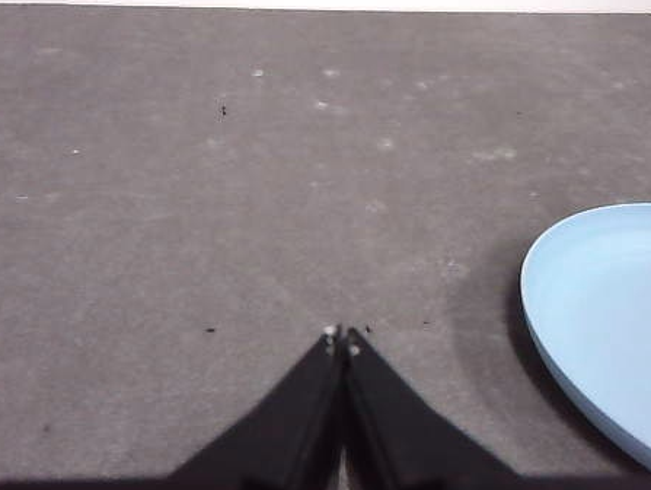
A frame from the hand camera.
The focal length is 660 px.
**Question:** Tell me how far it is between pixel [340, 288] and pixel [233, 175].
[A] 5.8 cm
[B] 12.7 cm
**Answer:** [B]

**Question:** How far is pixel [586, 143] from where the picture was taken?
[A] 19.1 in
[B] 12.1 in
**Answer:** [A]

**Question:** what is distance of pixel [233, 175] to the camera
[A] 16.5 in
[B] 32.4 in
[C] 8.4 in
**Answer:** [A]

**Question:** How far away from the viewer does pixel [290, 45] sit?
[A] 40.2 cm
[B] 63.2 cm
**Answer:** [B]

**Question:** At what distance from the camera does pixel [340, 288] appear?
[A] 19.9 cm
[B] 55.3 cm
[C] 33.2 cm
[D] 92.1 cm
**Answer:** [C]

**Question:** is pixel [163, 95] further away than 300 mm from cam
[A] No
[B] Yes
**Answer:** [B]

